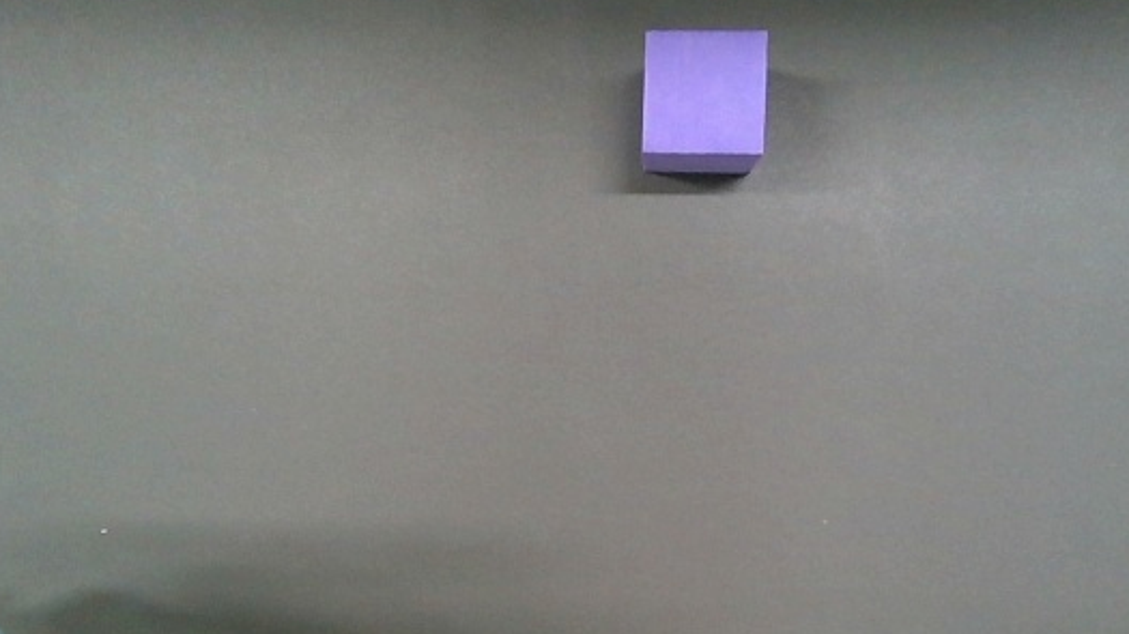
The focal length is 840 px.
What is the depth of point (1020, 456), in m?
0.484
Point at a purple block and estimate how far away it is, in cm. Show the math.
Location: (702, 76)
Edges: (644, 102), (764, 102)
Size in pixels = 764 − 644 = 120 px
True size ≈ 6.0 cm
Depth = focal length × true size ÷ size in pixels = 840 × 6.0 ÷ 120 = 42.0 cm
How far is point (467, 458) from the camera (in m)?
0.506
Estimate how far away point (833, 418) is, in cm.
48.8
